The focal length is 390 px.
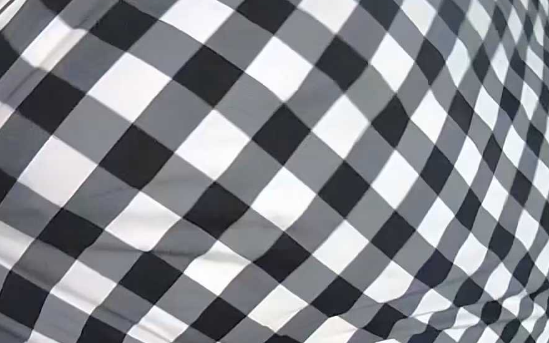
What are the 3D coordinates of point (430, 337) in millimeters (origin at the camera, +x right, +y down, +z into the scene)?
(286, 275, 584)

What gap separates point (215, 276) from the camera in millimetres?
468

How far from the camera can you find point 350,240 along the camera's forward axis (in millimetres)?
509

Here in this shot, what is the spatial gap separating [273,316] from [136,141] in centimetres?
30.6

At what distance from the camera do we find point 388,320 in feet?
1.837

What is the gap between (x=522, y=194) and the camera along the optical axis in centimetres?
64.6

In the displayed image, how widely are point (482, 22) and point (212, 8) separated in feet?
1.652

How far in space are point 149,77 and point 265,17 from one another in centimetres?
16.0

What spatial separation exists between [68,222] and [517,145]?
77.9 centimetres

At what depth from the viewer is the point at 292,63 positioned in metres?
0.442

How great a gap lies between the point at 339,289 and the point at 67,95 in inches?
17.02

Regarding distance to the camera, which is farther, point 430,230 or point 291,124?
point 430,230

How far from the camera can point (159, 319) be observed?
1.490ft

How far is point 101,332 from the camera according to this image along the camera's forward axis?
42.3 cm

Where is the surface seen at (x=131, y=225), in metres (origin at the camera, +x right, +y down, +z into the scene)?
(-0.159, 0.061, 0.407)

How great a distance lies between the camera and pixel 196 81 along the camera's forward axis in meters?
0.401

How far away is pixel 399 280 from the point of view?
1.808 ft

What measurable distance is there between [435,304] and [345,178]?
290mm

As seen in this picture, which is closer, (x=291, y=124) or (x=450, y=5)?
(x=291, y=124)

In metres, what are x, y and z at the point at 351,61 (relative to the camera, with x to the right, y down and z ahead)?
(0.103, -0.138, 0.471)
